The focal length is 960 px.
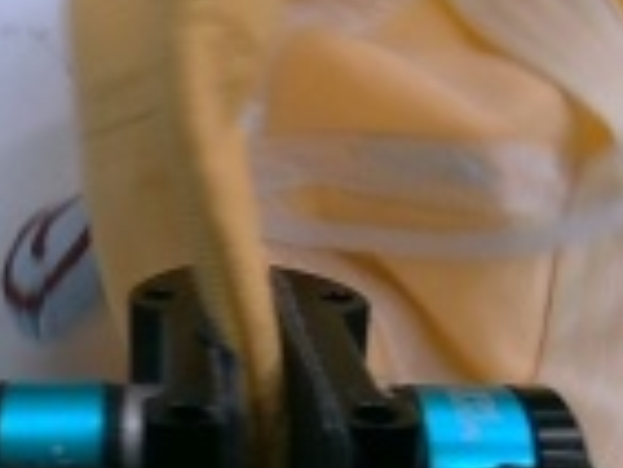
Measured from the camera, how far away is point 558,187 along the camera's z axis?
212 mm

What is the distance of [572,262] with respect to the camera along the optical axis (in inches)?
8.43

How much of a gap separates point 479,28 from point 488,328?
6.2 centimetres

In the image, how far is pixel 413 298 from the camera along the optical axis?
20.4 centimetres

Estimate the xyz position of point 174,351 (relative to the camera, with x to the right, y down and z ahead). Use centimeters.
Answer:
(-1.4, 1.2, 9.3)

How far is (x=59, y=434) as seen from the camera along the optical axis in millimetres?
81

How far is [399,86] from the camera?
0.647ft

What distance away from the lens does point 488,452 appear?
0.084 meters

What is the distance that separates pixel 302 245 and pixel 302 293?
0.287ft

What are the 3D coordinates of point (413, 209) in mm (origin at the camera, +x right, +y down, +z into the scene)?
(20, -5, 202)

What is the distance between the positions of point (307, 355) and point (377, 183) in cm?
11.0

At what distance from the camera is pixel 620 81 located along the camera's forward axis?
216mm

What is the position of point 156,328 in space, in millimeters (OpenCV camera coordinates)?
(-17, 10, 104)

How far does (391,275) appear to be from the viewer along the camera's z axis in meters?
0.204

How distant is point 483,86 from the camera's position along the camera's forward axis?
207mm
